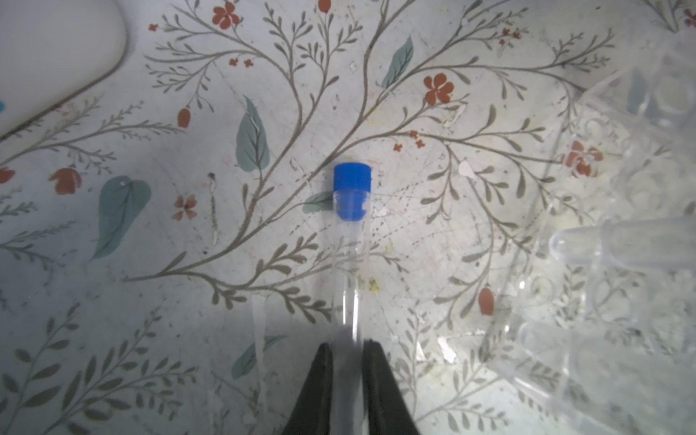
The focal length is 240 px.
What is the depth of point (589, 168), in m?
0.116
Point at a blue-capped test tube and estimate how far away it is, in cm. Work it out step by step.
Pixel: (346, 364)
Edges: (332, 298), (363, 299)
Size in pixels = √((363 − 332)² + (299 − 298)²) = 31 px
Physical size ≈ 1.2 cm
Distance = focal length × physical size / size in pixels = 240 × 1.2 / 31 = 9.3 cm
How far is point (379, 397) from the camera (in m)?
0.067
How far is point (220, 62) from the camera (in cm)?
11.3
